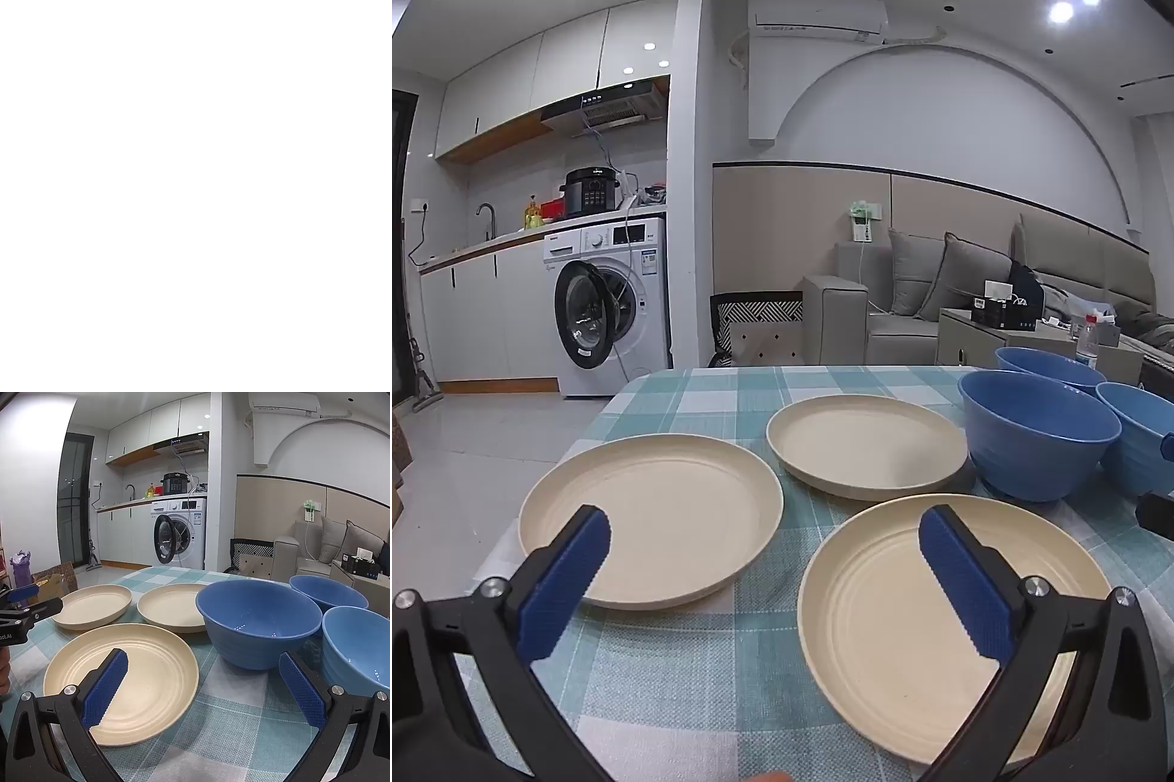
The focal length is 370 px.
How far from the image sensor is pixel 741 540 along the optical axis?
240 mm

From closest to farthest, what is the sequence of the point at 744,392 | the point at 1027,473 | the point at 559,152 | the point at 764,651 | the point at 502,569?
1. the point at 764,651
2. the point at 502,569
3. the point at 1027,473
4. the point at 744,392
5. the point at 559,152

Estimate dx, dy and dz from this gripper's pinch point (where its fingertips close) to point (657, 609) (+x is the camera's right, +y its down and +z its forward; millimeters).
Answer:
(-60, 79, 34)

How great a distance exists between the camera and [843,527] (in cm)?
21.8

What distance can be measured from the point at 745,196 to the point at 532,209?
1.353 metres

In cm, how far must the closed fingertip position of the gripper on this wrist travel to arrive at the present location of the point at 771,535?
9.6

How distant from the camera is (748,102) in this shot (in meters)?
1.711

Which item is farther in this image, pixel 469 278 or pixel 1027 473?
pixel 469 278

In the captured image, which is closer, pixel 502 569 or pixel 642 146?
pixel 502 569

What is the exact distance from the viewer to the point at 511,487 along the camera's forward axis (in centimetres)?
95.8

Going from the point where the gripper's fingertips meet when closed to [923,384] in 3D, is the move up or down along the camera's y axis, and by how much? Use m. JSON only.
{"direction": "up", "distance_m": 0.049}

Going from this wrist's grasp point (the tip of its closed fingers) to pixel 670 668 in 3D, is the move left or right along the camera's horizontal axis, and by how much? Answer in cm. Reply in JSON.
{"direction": "left", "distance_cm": 4.9}

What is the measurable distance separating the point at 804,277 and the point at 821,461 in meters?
1.734

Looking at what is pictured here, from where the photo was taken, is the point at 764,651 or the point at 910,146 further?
the point at 910,146

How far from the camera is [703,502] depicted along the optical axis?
27.8cm

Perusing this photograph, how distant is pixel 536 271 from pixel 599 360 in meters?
0.695

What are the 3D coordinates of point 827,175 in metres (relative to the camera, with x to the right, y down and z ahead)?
(0.270, -1.247, 1.859)

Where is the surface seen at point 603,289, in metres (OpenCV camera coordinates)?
(-0.693, -0.400, 1.270)

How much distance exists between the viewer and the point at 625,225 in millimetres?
1402

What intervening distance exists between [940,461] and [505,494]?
1.236 meters

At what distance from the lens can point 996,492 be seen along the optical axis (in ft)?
0.944

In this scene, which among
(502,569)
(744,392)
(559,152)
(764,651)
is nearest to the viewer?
(764,651)

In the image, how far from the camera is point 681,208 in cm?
142.9

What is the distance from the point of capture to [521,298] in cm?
155.7

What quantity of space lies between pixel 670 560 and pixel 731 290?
201.5cm

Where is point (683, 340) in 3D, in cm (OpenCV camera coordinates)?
(-45.3, -23.3, 164.5)

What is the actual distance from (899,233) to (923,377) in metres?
1.450
